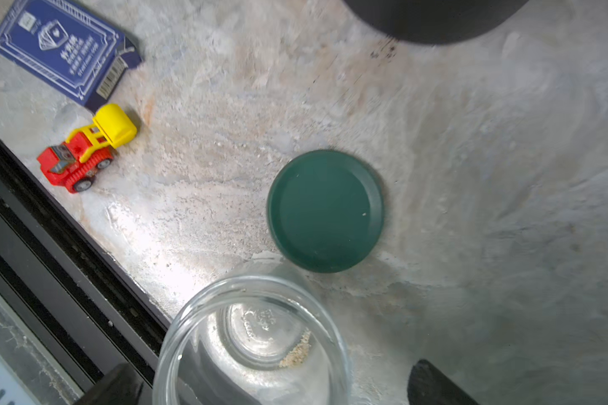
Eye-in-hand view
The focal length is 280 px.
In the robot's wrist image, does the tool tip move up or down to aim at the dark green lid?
up
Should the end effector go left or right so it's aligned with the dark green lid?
right
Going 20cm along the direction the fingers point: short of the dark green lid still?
No.
